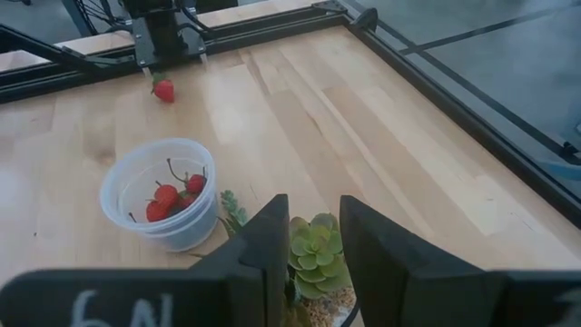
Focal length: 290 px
> If y coordinates were measured upward from the bottom edge of the photo, which of the plant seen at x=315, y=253 or the strawberry seen at x=162, y=90 would have the larger y?
the strawberry
> Scanning the photo bottom row first and moving up, which gets encountered earlier, the strawberry seen at x=162, y=90 or the plant?
the plant
> With x increasing toward the image's left edge, which of the plant or the strawberry seen at x=162, y=90 has the larger x?
the strawberry
> Is it wrong to say the plant isn't to the right of the strawberry seen at x=162, y=90?
yes
> Rebuilding this photo as paper cutout layers, should the plant be placed behind the strawberry seen at x=162, y=90?
no
